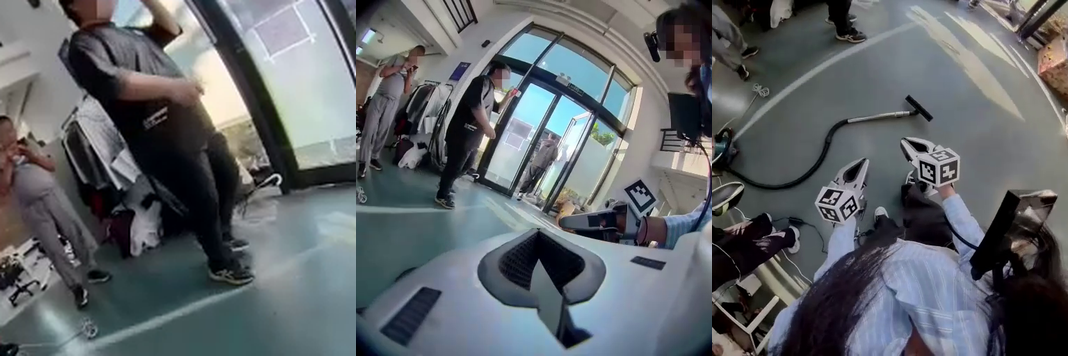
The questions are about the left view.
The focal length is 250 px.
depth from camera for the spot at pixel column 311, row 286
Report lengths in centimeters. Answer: 106 centimeters, roughly.
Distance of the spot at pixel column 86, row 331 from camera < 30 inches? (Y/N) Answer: N
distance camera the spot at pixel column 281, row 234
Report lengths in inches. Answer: 61 inches from the camera.
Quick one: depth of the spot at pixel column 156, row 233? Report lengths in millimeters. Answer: 2176 millimeters.
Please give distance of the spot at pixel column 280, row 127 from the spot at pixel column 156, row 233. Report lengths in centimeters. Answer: The distance is about 128 centimeters.
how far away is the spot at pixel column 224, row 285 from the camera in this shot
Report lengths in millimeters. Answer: Estimated at 1329 millimeters.
